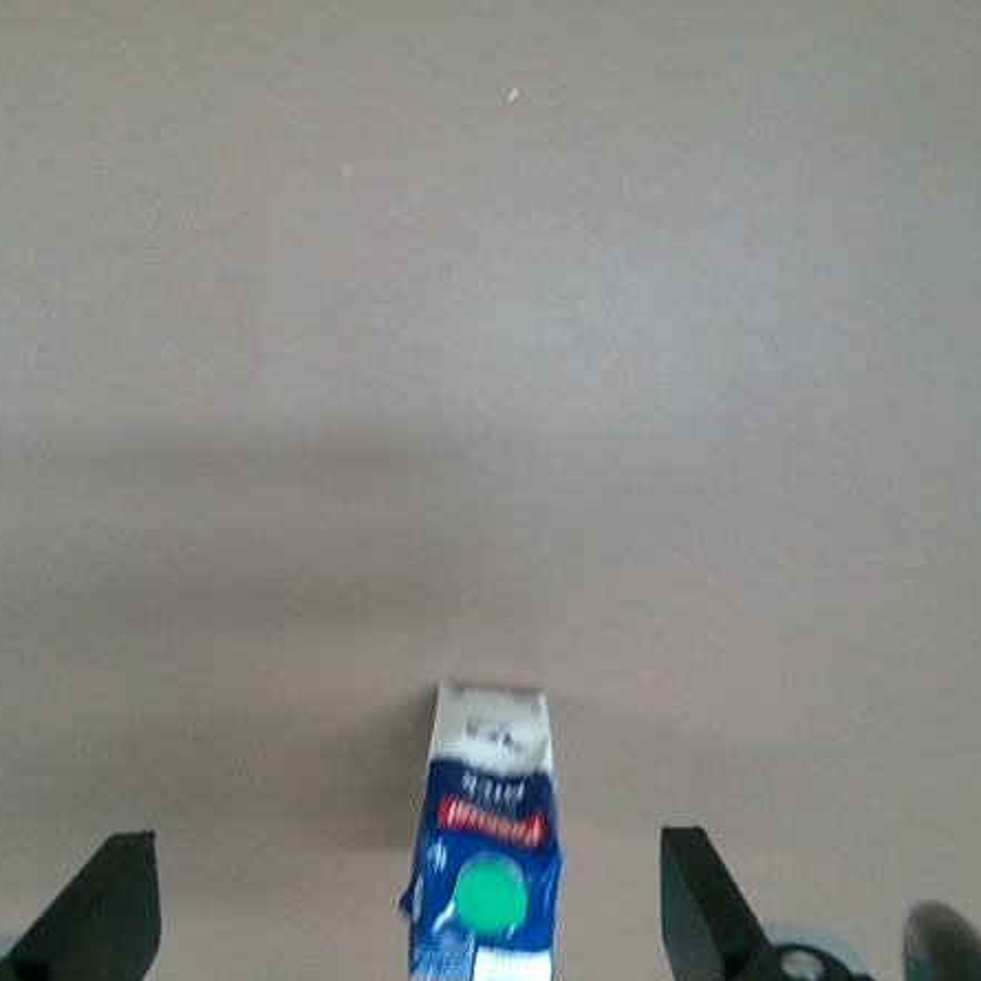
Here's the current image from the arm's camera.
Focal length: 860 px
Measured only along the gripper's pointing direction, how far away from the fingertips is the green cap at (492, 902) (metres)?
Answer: About 0.226m along the axis.
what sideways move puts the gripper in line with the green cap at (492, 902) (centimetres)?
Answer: 2.6cm to the right, approximately.
